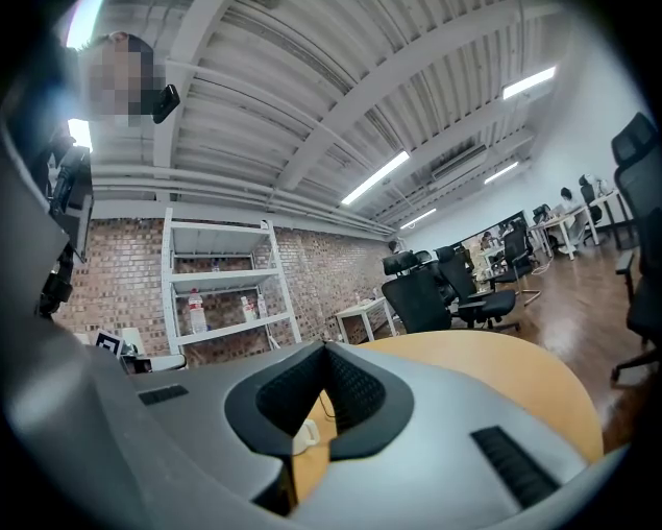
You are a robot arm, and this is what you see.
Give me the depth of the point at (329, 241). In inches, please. 124.0 in
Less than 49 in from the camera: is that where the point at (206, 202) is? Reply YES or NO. NO
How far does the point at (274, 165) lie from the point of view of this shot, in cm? 192.5 cm
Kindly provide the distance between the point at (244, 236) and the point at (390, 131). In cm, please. 244.0 cm
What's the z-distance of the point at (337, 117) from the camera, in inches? 53.8 in
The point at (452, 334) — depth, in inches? 19.7 in
